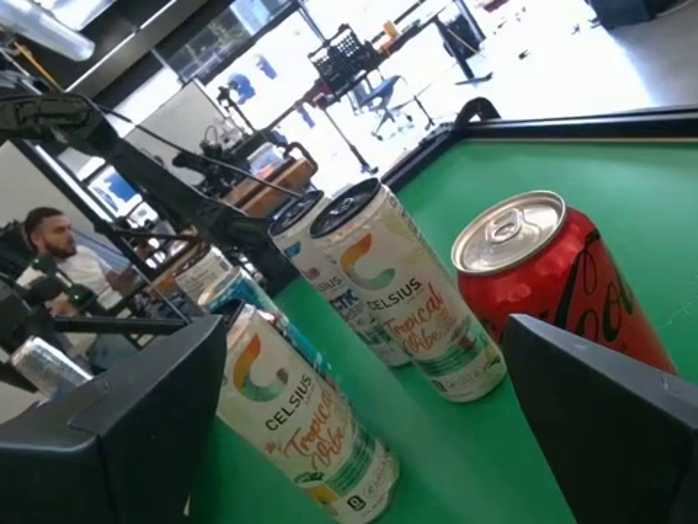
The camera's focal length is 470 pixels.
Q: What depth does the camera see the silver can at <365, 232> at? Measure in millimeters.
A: Roughly 279 millimeters
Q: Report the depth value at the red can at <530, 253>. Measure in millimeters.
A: Roughly 196 millimeters
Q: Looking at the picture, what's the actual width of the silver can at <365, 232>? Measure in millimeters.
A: Roughly 53 millimeters
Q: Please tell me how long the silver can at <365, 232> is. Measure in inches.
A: Roughly 7 inches
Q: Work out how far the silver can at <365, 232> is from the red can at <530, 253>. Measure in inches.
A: Roughly 4 inches
